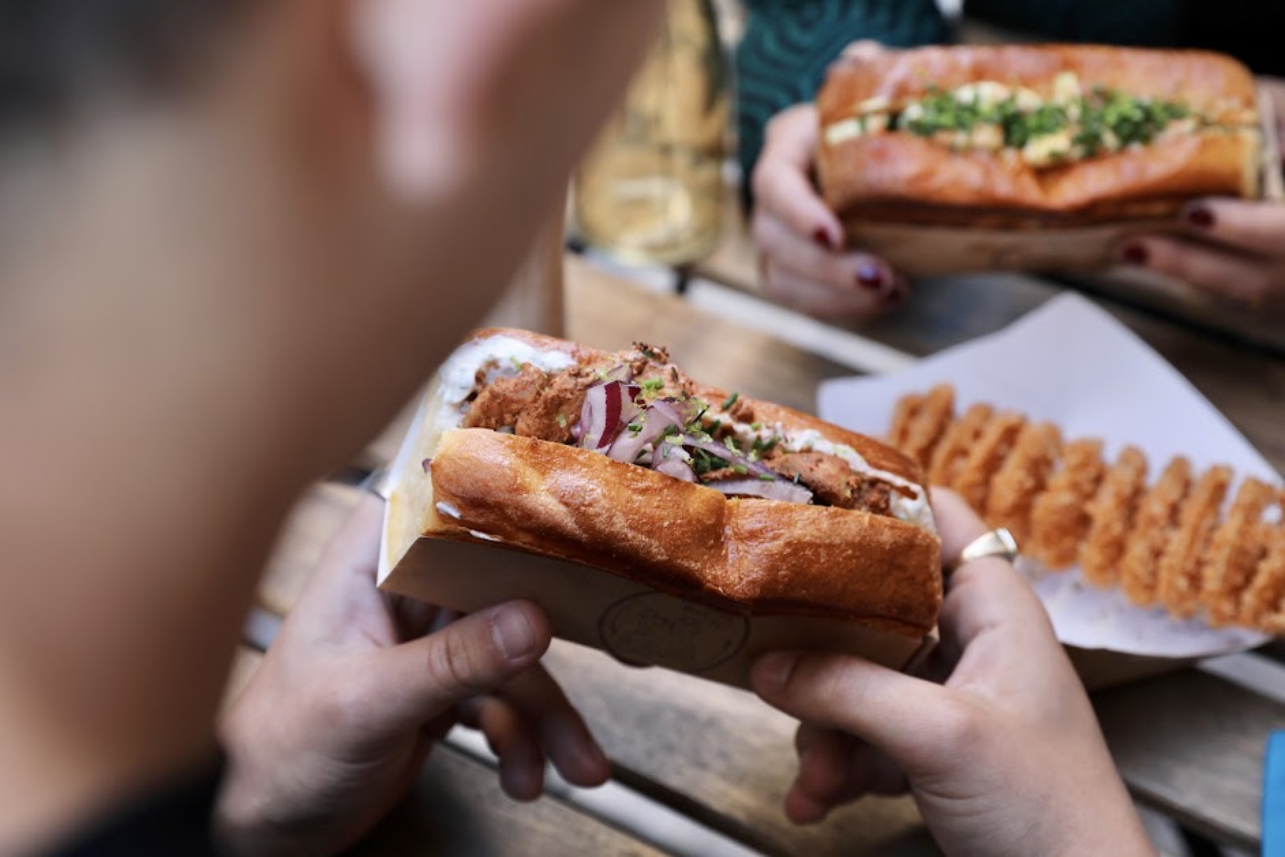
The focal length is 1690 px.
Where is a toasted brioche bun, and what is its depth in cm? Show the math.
Position in the image: (667, 517)
Opposite edges: (401, 460), (937, 575)
Apparent size = sqrt((937 - 401)**2 + (575 - 460)**2) = 548 px
Actual size ~ 14.7 cm
Depth = focal length * actual size / apparent size = 1690 * 14.7 / 548 = 45.3 cm
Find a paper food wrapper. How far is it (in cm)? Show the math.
Position in the image: (599, 598)
Opposite edges: (386, 532), (910, 667)
Apparent size = sqrt((910 - 386)**2 + (667 - 532)**2) = 541 px
Actual size ~ 15.3 cm
Depth = focal length * actual size / apparent size = 1690 * 15.3 / 541 = 47.8 cm
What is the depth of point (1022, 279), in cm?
69.7
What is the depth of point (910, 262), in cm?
67.6
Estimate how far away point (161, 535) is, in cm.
26.7
